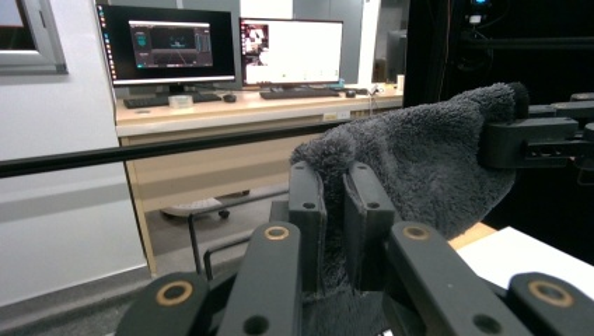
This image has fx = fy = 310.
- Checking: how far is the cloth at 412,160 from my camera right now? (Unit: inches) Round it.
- About 6 inches.
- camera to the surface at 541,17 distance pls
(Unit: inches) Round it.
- About 46 inches.
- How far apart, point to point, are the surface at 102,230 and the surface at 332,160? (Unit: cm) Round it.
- About 140 centimetres.
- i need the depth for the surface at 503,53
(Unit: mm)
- About 1287 millimetres.
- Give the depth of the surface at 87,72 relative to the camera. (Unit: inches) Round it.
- About 41 inches.
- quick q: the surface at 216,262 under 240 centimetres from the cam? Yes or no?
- Yes.
